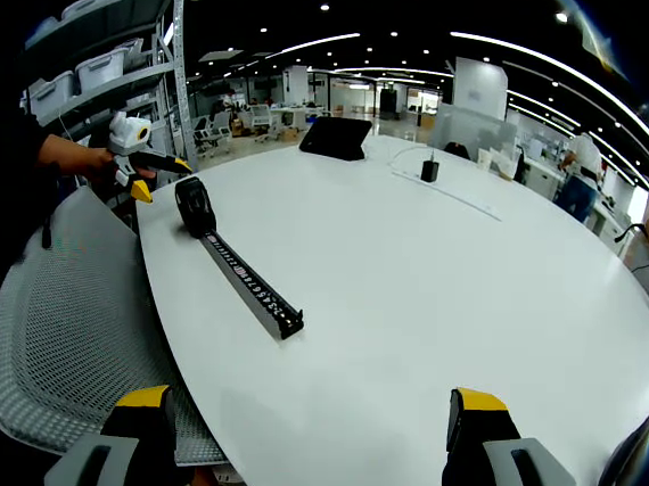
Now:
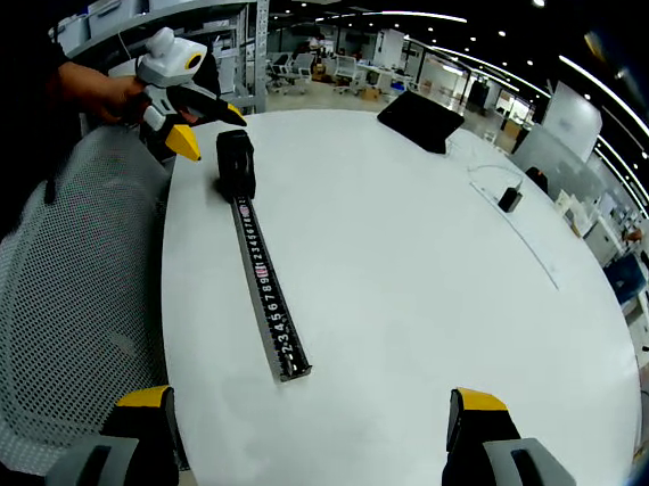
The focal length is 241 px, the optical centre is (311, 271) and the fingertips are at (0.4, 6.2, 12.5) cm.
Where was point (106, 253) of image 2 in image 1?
[99, 285]
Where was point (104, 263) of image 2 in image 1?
[99, 292]
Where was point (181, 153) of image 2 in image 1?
[142, 199]
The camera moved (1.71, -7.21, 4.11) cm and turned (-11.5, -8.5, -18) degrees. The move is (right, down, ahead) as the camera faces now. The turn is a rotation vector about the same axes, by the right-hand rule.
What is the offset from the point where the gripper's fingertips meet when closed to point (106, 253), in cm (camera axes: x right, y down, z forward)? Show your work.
Match in image 1: (99, 285)
Lens distortion: too large to triangulate
Depth ≈ 18.8 cm
Right of the camera ≈ -21.9 cm
Down from the camera ≈ -2.0 cm
Offset = (right, down, depth) - fingertips = (-21.9, -2.0, 18.8) - (0.4, 6.2, 12.5) = (-22.3, -8.2, 6.3) cm
Between the fingers? no
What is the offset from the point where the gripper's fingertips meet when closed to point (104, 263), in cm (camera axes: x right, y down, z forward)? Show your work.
Match in image 1: (99, 292)
Lens distortion: too large to triangulate
Depth ≈ 18.1 cm
Right of the camera ≈ -21.5 cm
Down from the camera ≈ -0.8 cm
Offset = (right, down, depth) - fingertips = (-21.5, -0.8, 18.1) - (0.4, 6.2, 12.5) = (-21.9, -7.0, 5.6) cm
Between the fingers? no
